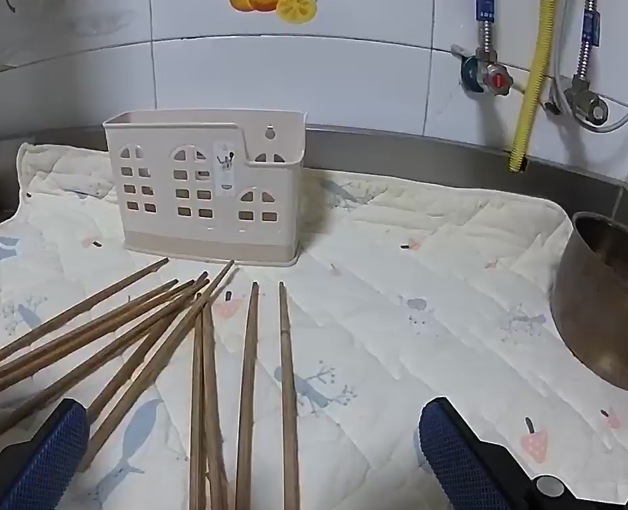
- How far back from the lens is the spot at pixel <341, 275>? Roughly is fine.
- 40 cm from the camera.
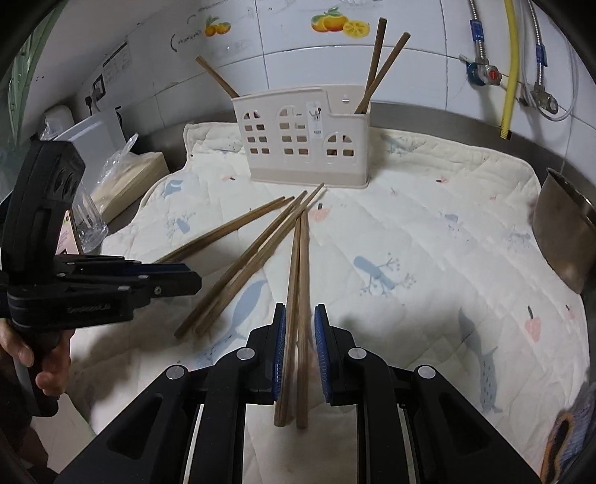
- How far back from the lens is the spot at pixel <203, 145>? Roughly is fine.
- 44 cm from the camera.
